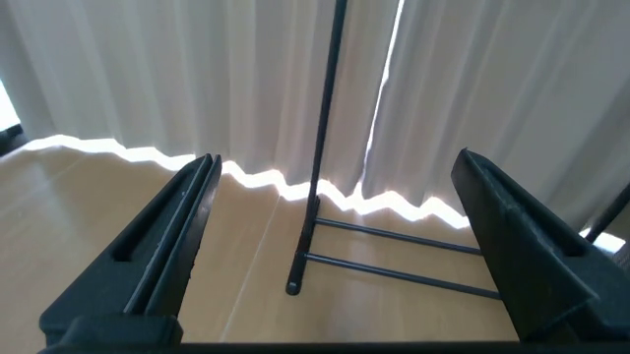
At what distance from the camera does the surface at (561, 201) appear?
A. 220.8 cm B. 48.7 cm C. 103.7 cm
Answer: C
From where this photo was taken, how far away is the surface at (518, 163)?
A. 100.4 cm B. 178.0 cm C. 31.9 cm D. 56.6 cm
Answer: A
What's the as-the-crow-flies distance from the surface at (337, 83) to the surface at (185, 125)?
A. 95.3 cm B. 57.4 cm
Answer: B
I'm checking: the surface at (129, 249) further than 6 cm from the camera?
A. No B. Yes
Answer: B
